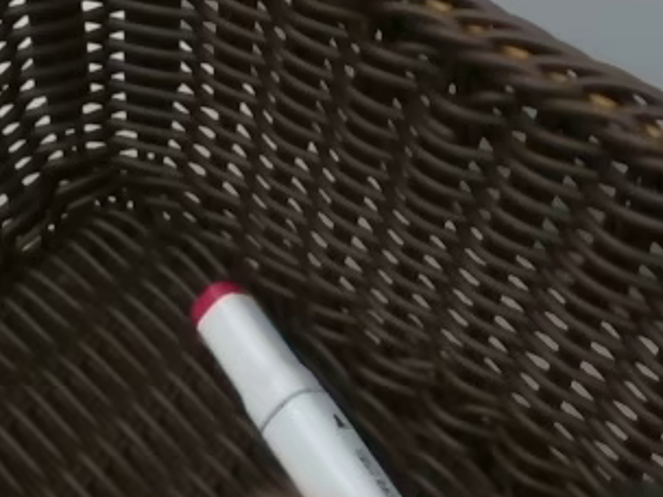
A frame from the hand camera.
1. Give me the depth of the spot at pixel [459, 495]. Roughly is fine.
I'd say 31 centimetres.
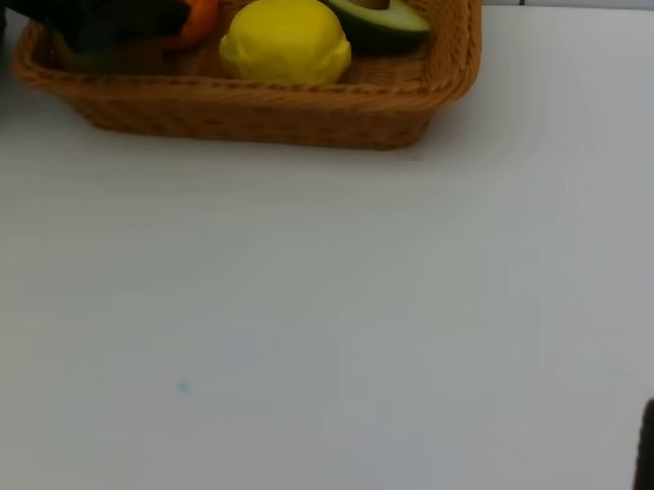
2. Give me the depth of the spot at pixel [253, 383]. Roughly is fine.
I'd say 43 centimetres.
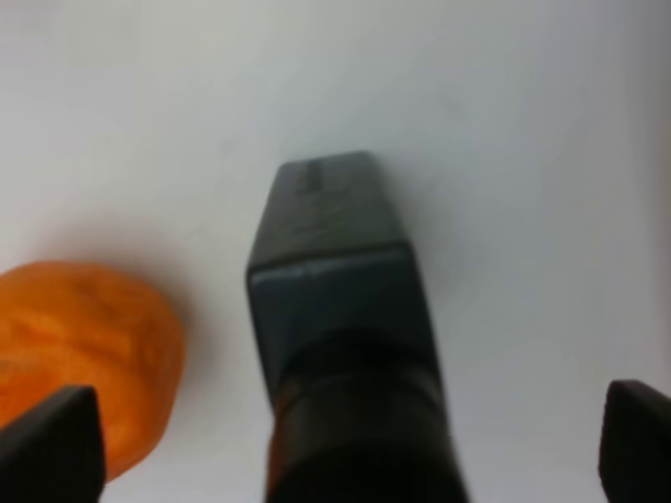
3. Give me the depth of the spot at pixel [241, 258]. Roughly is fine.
I'd say 22 centimetres.
